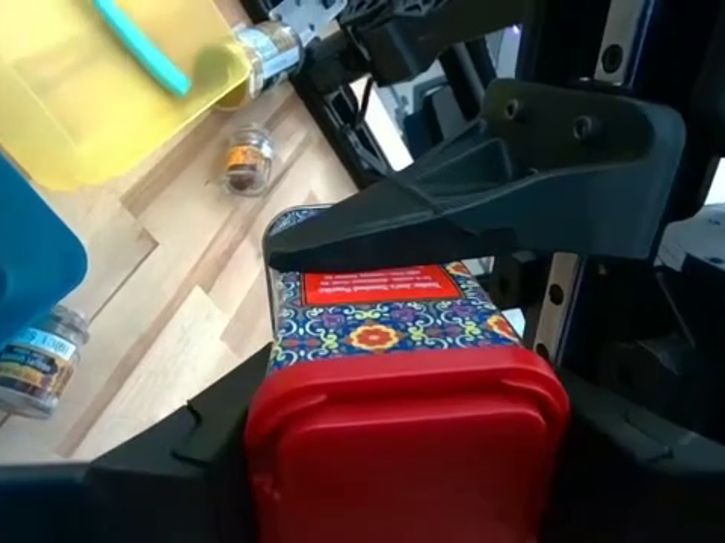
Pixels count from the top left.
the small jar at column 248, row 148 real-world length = 65 millimeters
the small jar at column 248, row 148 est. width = 38 millimeters
